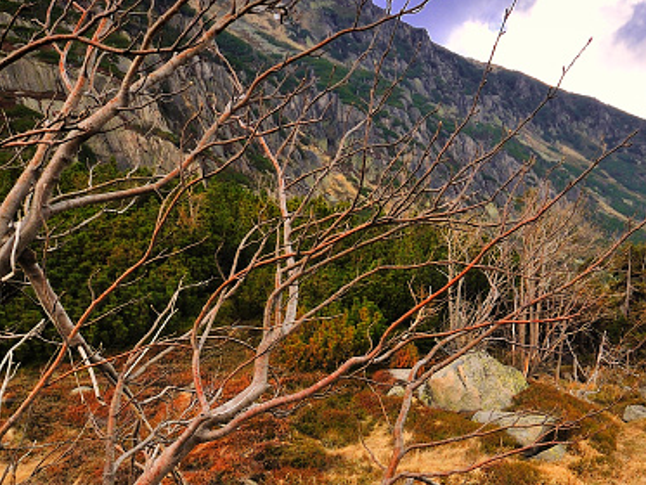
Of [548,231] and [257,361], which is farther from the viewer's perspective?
[548,231]

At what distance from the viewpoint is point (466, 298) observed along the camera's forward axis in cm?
1206

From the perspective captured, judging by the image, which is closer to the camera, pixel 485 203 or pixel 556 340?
pixel 485 203

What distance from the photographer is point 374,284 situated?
38.5 ft

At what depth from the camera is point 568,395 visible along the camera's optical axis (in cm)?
976

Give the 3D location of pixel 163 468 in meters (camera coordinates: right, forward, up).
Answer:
(-0.40, 1.64, -0.59)

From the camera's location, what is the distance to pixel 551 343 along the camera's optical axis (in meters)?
12.2

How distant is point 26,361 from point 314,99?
985 centimetres

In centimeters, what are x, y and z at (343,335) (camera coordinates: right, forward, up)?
(37, 1006, -152)

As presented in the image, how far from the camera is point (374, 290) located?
12050 mm

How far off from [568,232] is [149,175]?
351 inches

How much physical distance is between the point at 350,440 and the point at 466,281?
4855 mm

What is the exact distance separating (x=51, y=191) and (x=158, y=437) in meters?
0.82

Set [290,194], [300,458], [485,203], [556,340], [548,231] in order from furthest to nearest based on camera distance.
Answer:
[556,340] > [548,231] > [300,458] > [290,194] > [485,203]

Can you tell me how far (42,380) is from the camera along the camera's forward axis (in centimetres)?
188

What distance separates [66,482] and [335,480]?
9.76 feet

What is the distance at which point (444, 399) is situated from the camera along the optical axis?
32.4 ft

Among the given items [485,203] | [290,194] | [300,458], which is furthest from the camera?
[300,458]

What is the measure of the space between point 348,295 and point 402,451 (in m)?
9.57

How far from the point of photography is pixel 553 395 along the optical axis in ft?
32.0

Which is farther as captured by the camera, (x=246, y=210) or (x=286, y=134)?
(x=246, y=210)

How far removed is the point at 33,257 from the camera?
7.21 ft

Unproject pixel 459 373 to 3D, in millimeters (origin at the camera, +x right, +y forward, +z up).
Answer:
(2285, 9957, -2186)
